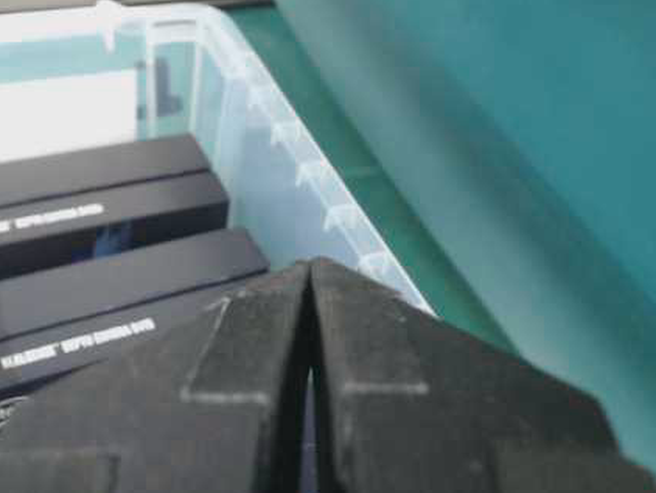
Q1. Does the spot at pixel (2,367) or the spot at pixel (48,0) sit farther from the camera?
A. the spot at pixel (2,367)
B. the spot at pixel (48,0)
A1. B. the spot at pixel (48,0)

Q2. Depth ordering question: the spot at pixel (196,104) in front of the spot at pixel (210,285) relative to the camera?
A. No
B. Yes
A2. A. No

Q3. Distance of the spot at pixel (224,199) from the lens?
A. 479 mm
B. 146 mm
C. 265 mm
D. 867 mm
A3. A. 479 mm

Q4. At what distance from the camera does the spot at pixel (607,6) appear?
A. 345 mm
B. 691 mm
C. 488 mm
D. 244 mm
A4. C. 488 mm

Q5. Can you tell how far the spot at pixel (153,10) is from the camera?
A. 1182 mm
B. 772 mm
C. 505 mm
A5. C. 505 mm

